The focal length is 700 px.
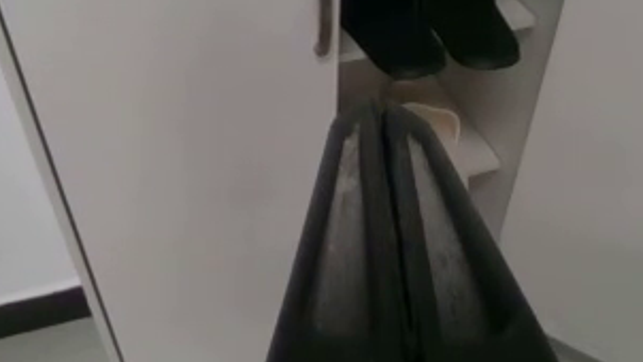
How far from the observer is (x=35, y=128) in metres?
0.482

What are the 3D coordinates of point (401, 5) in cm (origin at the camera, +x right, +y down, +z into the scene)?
(7.4, -16.6, 65.5)

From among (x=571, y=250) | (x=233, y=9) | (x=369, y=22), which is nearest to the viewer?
(x=233, y=9)

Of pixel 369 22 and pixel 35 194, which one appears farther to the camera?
pixel 35 194

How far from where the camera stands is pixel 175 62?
490 millimetres

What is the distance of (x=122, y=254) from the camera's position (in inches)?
23.71

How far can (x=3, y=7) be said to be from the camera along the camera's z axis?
0.419 m

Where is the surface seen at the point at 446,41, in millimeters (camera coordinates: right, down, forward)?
(112, -126, 630)

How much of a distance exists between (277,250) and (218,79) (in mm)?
215

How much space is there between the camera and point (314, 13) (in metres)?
0.504

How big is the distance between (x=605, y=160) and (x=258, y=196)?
0.337 metres

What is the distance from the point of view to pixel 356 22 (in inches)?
25.07

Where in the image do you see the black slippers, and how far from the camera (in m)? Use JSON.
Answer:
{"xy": [433, 5], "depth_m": 0.657}

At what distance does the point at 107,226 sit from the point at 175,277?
10.1cm

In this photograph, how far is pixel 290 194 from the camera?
0.626 metres

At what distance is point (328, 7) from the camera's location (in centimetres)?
49.7

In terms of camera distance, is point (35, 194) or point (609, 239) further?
point (35, 194)

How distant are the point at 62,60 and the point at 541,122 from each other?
45.2cm
